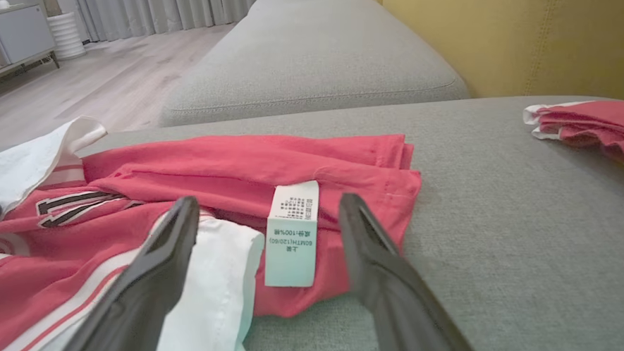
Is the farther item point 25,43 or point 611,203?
point 25,43

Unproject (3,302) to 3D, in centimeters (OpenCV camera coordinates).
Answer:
(-17.8, 7.4, 17.5)

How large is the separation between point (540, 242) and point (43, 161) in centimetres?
33.6

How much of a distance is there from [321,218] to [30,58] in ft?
9.851

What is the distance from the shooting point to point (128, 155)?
24.5 cm

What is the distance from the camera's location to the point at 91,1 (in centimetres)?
320.2

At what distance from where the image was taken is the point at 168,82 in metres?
1.892

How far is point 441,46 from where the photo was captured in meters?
0.815

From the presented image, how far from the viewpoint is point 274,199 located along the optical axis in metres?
0.192

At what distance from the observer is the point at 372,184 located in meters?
0.187

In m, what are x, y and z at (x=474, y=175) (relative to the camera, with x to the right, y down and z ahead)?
(0.119, 0.000, 0.274)

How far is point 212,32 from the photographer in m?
3.078

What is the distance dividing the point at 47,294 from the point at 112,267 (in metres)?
0.042

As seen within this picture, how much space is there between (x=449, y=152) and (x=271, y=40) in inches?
23.82

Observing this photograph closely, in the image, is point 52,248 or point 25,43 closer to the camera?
point 52,248

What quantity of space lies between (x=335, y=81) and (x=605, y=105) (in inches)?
14.55

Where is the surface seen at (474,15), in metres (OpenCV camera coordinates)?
(0.288, -0.286, 0.656)

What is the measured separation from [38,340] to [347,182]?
18.8cm

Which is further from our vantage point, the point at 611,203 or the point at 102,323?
the point at 611,203

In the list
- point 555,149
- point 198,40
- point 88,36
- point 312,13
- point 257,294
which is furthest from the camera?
point 88,36

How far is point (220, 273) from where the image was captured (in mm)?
167

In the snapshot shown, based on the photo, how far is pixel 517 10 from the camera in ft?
1.762

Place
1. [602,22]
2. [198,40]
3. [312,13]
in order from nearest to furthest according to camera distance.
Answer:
[602,22]
[312,13]
[198,40]
